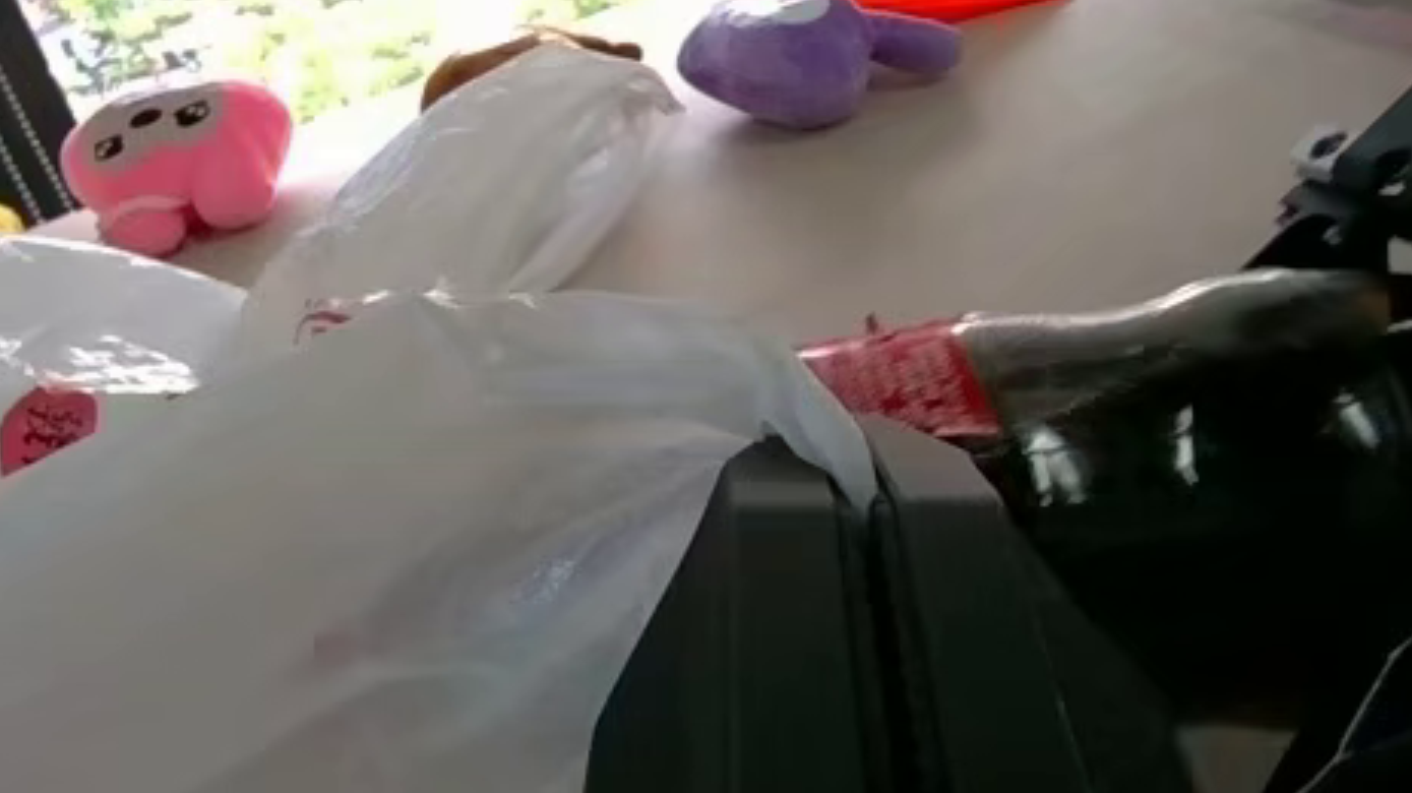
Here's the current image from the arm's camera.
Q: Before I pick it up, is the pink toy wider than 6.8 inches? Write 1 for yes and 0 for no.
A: 0
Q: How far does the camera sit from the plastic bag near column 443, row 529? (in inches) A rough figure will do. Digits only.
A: 4
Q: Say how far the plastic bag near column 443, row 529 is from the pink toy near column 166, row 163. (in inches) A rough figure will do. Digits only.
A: 21
